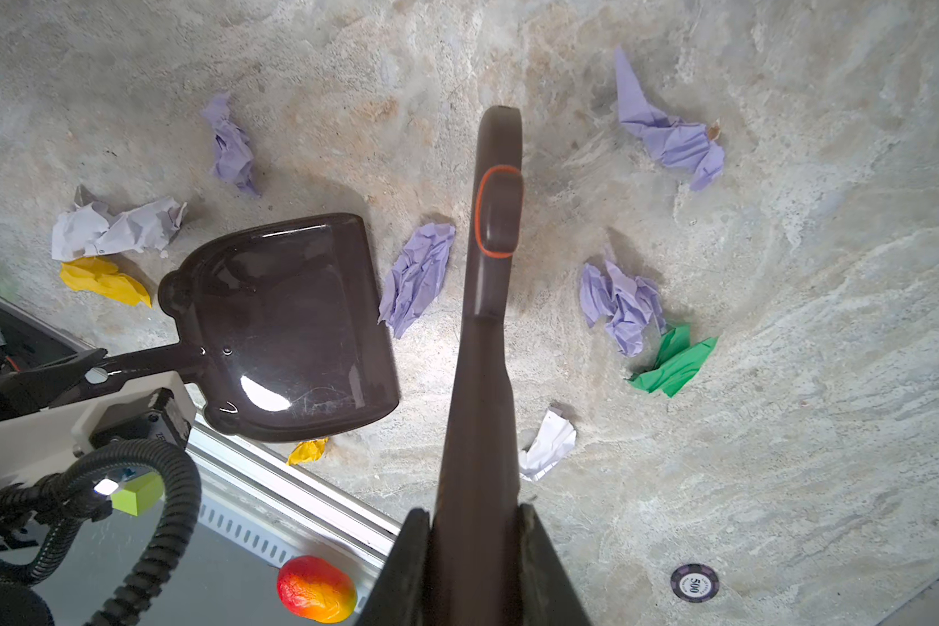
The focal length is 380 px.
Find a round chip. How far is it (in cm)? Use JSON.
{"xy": [695, 583], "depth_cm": 34.4}
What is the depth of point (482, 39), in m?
0.26
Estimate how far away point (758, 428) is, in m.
0.30
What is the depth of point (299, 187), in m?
0.30
